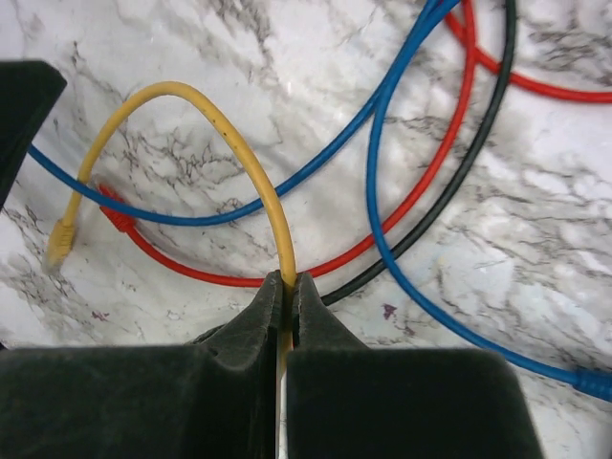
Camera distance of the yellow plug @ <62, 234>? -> around 25.9 cm
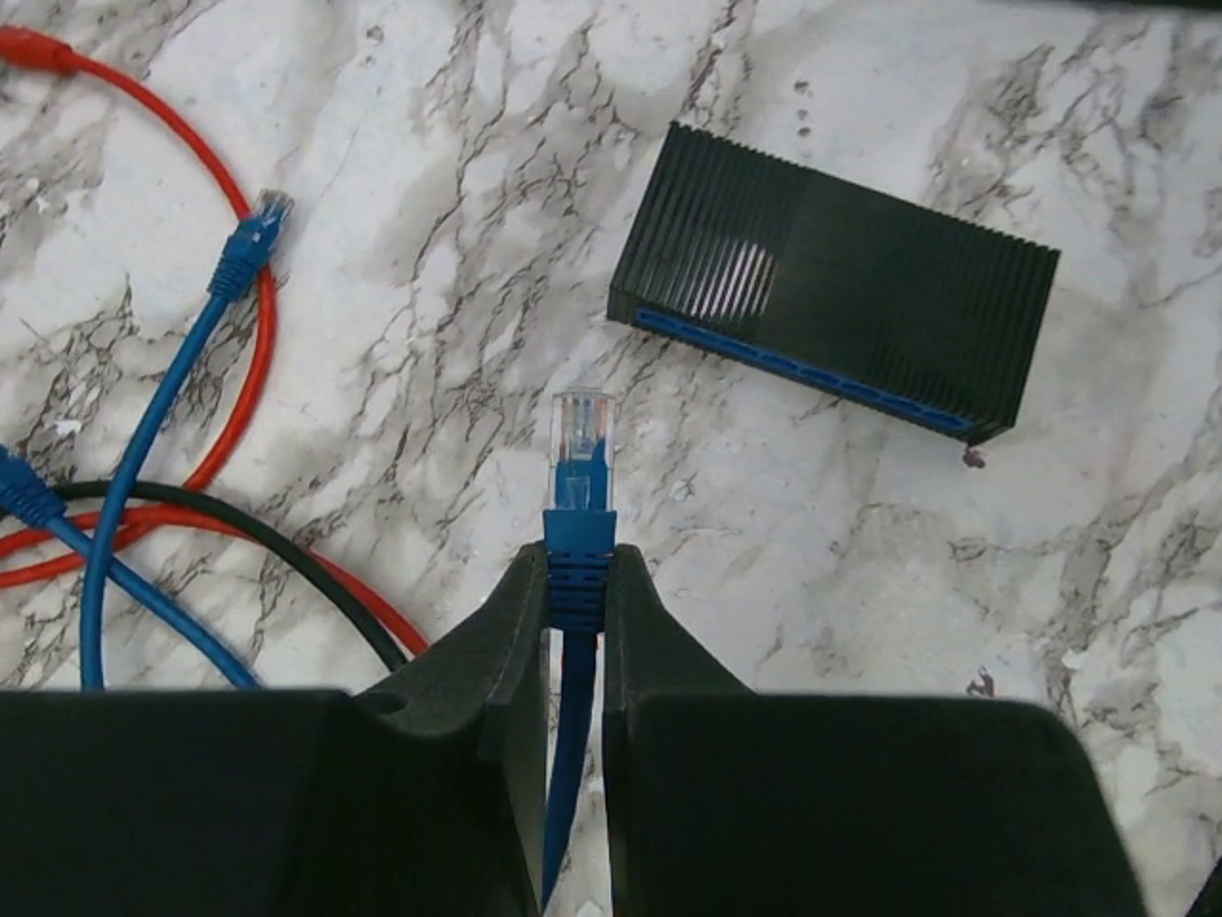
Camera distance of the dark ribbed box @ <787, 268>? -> around 24.8 cm
